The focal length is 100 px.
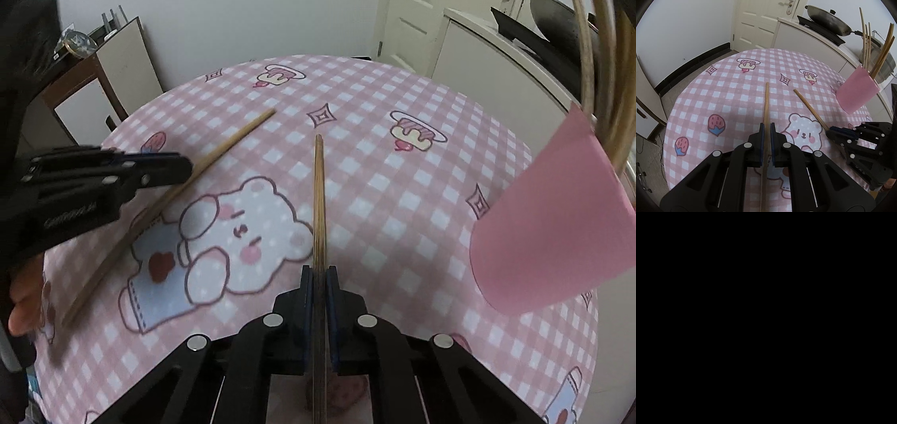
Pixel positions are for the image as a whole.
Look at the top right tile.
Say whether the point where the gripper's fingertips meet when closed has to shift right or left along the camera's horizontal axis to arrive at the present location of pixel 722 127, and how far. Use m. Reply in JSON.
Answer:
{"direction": "left", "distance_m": 0.060}

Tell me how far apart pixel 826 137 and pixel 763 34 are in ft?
3.93

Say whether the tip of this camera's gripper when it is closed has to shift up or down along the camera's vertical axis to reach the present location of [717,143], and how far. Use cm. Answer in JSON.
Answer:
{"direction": "down", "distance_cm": 2.0}

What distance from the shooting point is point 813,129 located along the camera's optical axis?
0.15 metres

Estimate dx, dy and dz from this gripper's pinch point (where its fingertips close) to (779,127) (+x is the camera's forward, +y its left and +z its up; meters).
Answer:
(0.011, -0.018, -0.003)

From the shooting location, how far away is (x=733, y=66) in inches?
7.59

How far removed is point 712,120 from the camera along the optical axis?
12.4 cm

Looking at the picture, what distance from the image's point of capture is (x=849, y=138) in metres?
0.11

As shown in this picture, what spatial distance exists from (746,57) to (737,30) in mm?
1335

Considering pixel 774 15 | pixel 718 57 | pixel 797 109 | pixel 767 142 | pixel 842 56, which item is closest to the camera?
pixel 767 142

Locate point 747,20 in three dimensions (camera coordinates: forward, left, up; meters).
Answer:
(0.955, 0.251, 1.006)

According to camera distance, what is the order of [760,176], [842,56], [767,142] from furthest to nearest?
[842,56] → [767,142] → [760,176]

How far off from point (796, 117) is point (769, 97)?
5.5 centimetres

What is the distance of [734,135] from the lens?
121 millimetres

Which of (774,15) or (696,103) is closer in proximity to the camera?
(696,103)

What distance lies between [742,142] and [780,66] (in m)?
0.18

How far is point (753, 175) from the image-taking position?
96 mm

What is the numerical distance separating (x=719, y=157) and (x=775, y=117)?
0.10 meters

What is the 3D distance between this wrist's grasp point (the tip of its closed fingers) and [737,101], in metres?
0.06

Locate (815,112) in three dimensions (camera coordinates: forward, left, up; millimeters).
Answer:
(168, -88, -21)

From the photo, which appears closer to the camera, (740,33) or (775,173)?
(775,173)

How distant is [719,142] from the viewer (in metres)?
0.11

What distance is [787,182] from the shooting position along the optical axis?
0.318ft

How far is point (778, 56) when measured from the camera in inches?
9.93

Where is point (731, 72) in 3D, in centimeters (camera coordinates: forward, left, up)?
(18.3, 7.0, 5.6)

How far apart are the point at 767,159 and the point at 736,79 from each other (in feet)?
0.46

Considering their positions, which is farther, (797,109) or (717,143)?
(797,109)
